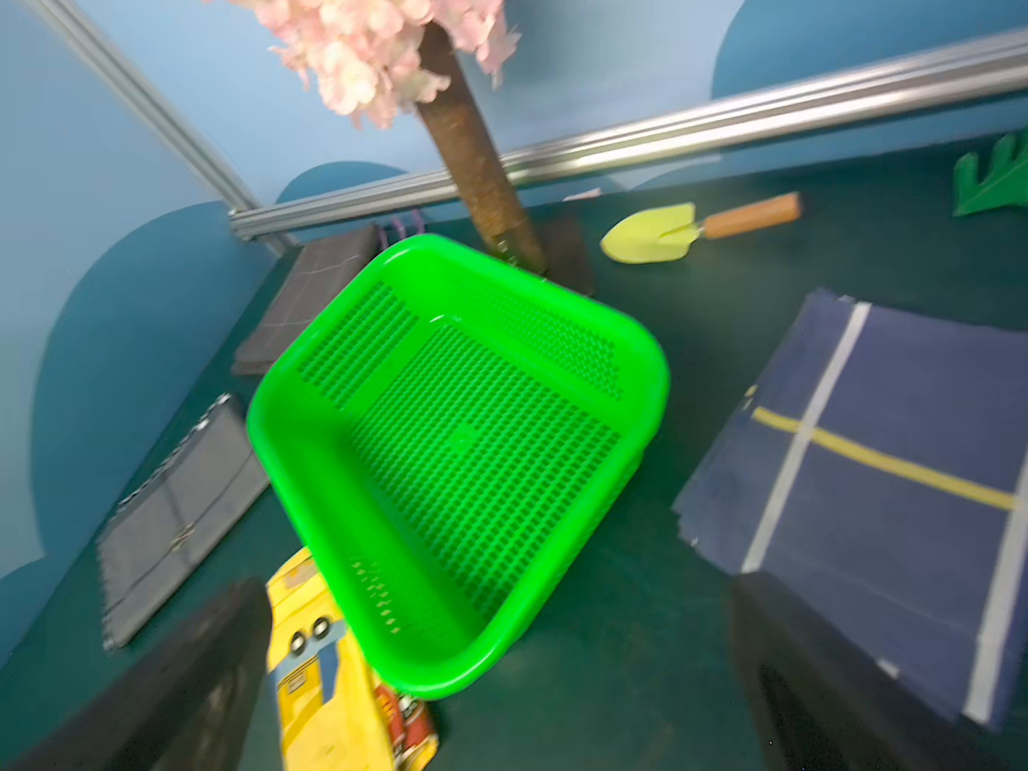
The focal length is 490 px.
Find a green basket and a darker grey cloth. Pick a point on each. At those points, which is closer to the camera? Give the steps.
Green basket: pixel (454, 414), depth ≈ 51.4 cm
Darker grey cloth: pixel (338, 256), depth ≈ 79.1 cm
Depths: 51.4 < 79.1
Closer: green basket
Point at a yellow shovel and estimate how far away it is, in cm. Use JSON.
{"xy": [654, 235], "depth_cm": 53.5}
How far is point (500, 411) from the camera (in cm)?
49.0
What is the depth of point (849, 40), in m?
0.438
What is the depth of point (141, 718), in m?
0.062
